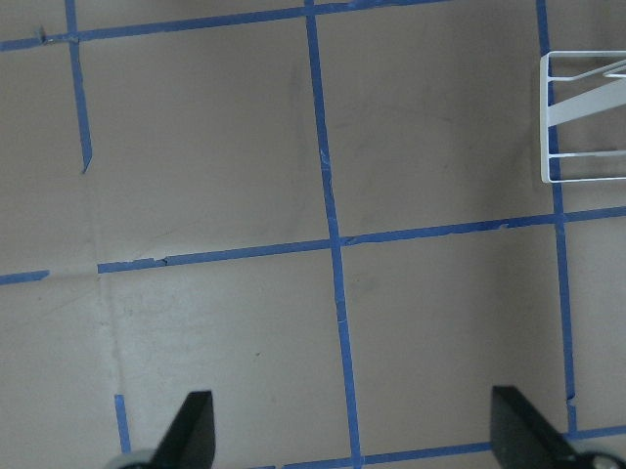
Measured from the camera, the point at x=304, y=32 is 0.463 meters away.
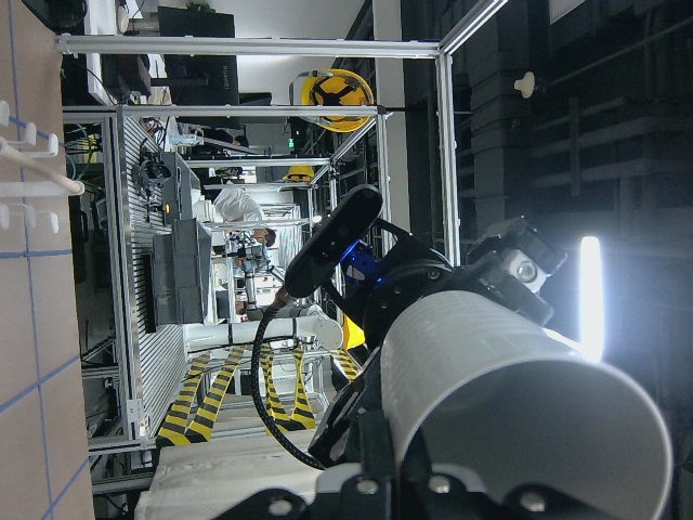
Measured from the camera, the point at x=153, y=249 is 1.856 meters away.
